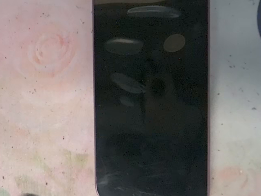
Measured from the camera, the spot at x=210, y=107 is 8 inches away.
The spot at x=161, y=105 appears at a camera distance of 7 inches.
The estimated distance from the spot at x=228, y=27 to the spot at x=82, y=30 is 4 inches.
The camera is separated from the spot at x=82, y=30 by 8 inches.
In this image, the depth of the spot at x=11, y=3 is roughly 8 inches.
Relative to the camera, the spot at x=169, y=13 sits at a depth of 7 inches.
